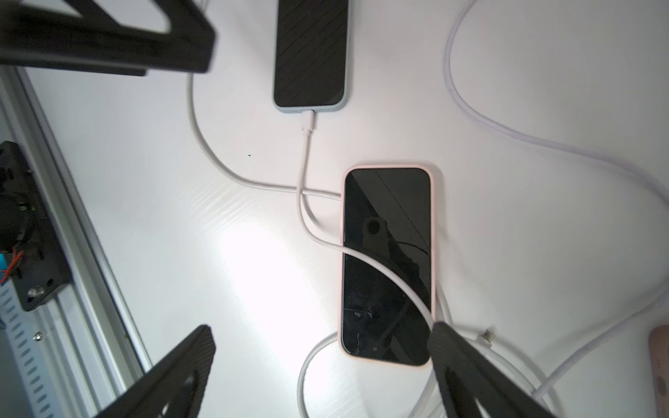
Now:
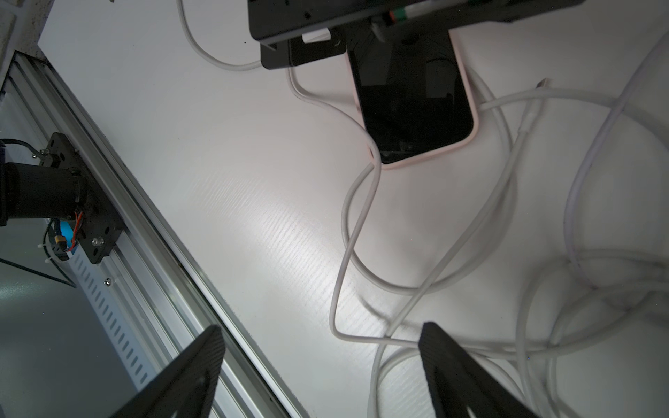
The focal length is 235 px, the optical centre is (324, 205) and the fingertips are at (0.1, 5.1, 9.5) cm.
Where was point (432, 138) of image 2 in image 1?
[394, 352]
